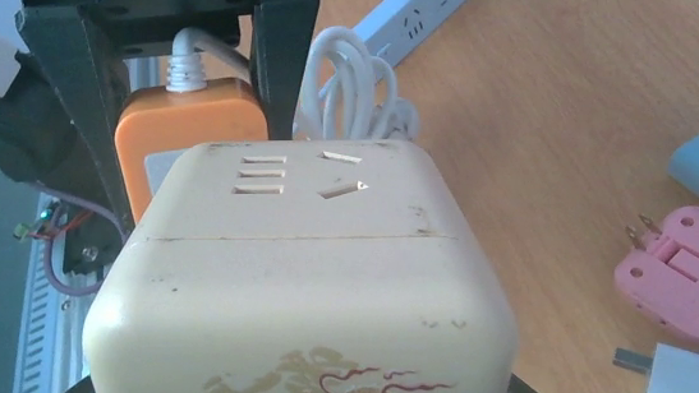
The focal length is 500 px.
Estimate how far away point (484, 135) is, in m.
0.366
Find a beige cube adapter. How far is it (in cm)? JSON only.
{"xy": [300, 337], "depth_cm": 6.3}
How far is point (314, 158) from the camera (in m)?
0.098
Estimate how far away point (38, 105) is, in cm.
40.1
